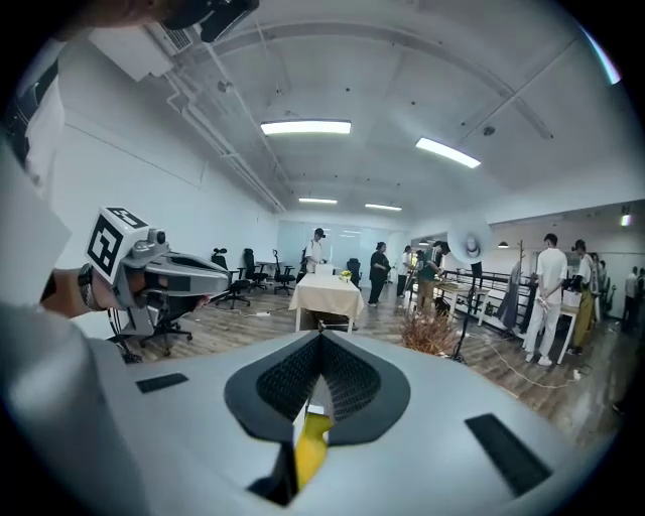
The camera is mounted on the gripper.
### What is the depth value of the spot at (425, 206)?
~437.9cm

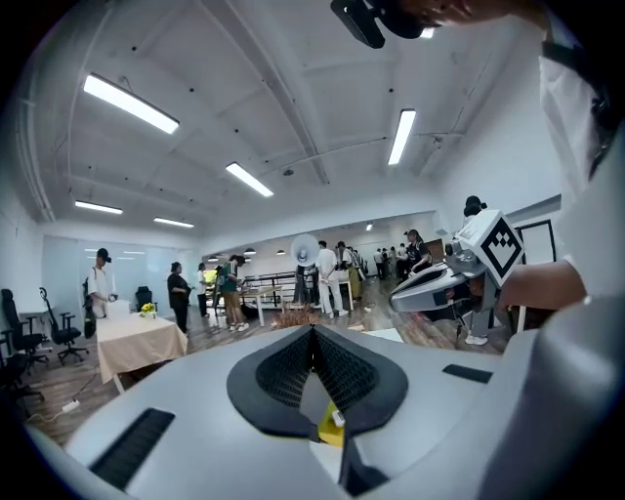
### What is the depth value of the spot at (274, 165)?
~312.5cm

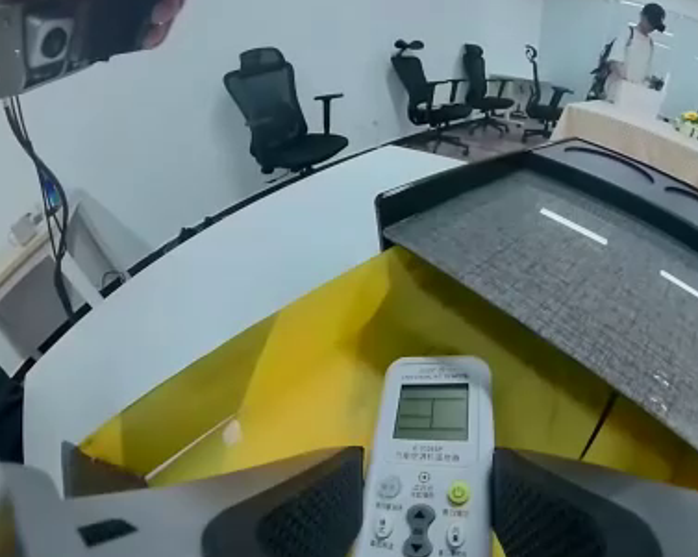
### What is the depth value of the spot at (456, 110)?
~268.0cm

